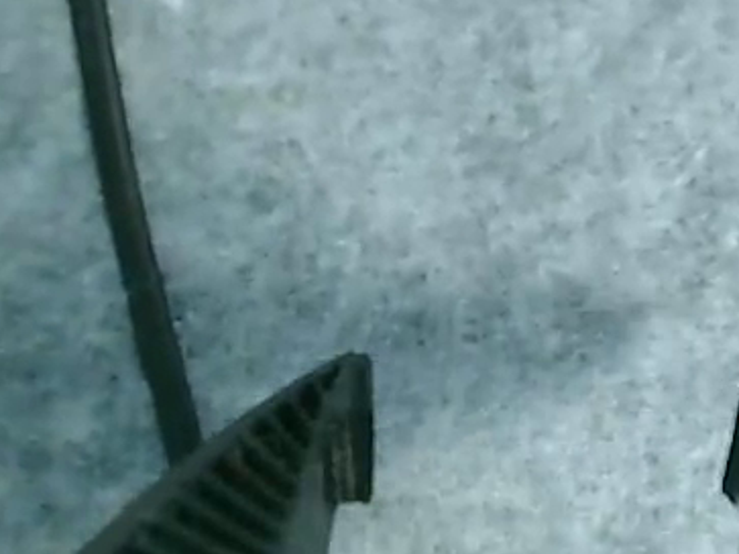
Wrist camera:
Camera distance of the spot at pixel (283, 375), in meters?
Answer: 0.144 meters from the camera.
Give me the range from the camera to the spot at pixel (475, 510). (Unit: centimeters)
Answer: It's 14.4 centimeters away.
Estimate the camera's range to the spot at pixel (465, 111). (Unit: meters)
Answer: 0.139 meters, roughly.
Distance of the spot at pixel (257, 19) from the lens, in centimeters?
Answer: It's 14.0 centimeters away.
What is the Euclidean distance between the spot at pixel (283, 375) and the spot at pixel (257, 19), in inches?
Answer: Somewhere around 2.1 inches.
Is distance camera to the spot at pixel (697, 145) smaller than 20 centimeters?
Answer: Yes
